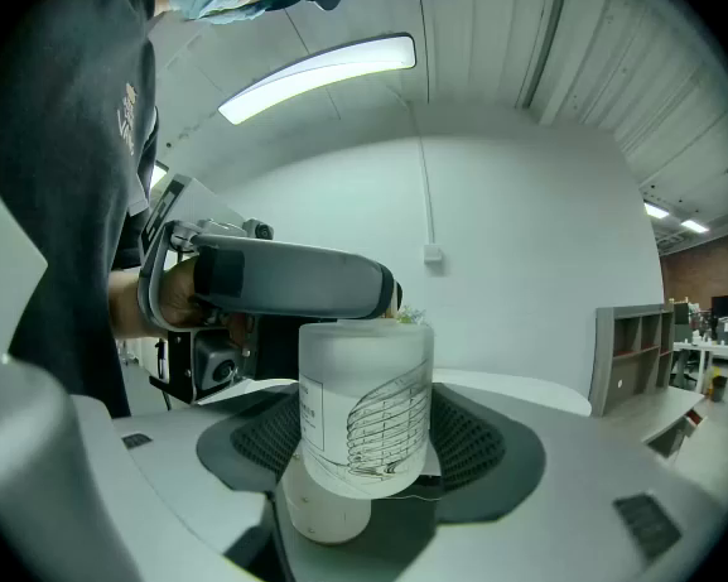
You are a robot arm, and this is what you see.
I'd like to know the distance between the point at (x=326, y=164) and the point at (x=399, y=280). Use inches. About 41.0 inches
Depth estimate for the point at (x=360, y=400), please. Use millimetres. About 79 millimetres
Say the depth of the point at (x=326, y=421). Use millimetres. About 81 millimetres
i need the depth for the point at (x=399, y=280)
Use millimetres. About 1043 millimetres
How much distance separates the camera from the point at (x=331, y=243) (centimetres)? About 118.3 centimetres
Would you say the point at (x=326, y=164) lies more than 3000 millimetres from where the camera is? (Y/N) N
